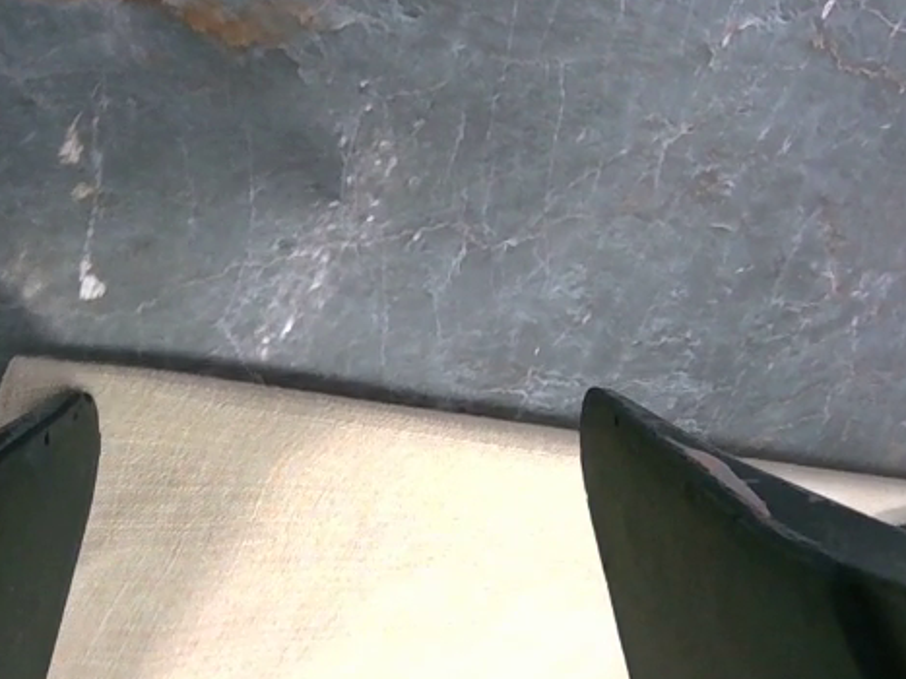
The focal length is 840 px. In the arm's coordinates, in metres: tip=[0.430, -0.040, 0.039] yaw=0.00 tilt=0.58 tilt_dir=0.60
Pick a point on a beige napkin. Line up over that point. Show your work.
Beige napkin: pixel (340, 606)
Spot straight below the gripper: (275, 338)
Offset right in the image: about 0.015 m
Offset up in the image: about -0.097 m
Image right, in the arm's axes = (cos(yaw), sin(yaw)) = (cos(0.00), sin(0.00)) = (1.000, 0.000)
Image up, in the arm's axes = (-sin(yaw), cos(yaw)) = (0.000, 1.000)
Move = offset right * image right + offset up * image up = 0.015 * (1.000, 0.000) + (-0.097) * (0.000, 1.000) = (0.015, -0.097) m
Goal = tip + move = (0.430, -0.040) + (0.015, -0.097) = (0.445, -0.137) m
Distance to move = sqrt(0.015^2 + (-0.097)^2) = 0.098 m
Lined up already (within 0.02 m)? 0.098 >= 0.02, so no
